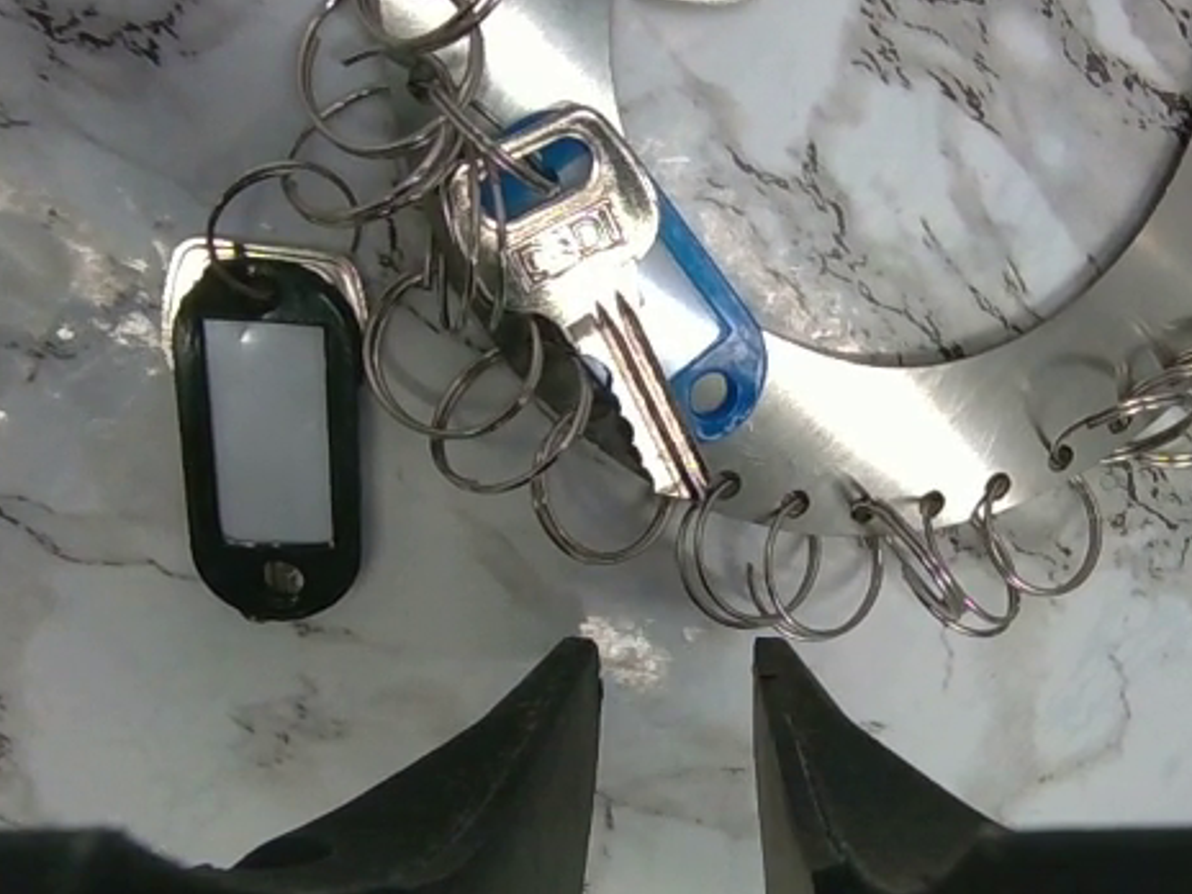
Along the camera's viewing axis, the black tag is 5 inches out.
In camera coordinates, the blue key has a depth of 5 inches.
In the real scene, the black tag located at column 271, row 432 and the blue key located at column 653, row 294 are separated by 2 inches, point to point.
Tip to tip, the black tag measures about 2 inches.
